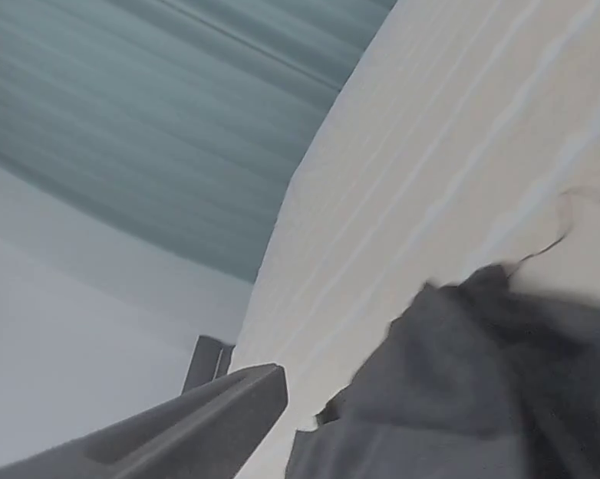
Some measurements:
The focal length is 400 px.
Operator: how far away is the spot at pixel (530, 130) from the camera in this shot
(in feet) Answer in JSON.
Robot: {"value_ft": 0.6}
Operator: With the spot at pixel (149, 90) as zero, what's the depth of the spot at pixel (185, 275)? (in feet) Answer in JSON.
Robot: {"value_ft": 2.8}
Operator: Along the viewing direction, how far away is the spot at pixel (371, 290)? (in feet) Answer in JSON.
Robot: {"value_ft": 1.2}
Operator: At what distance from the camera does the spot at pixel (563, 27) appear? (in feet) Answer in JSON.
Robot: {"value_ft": 0.6}
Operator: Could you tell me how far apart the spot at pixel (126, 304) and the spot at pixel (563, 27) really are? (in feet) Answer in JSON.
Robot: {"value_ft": 9.1}
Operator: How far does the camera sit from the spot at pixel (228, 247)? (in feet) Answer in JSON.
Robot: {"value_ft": 8.6}
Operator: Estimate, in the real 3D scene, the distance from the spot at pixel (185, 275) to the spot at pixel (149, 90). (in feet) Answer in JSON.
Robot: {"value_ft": 4.1}
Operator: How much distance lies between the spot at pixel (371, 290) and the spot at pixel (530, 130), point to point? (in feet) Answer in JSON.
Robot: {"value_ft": 0.7}
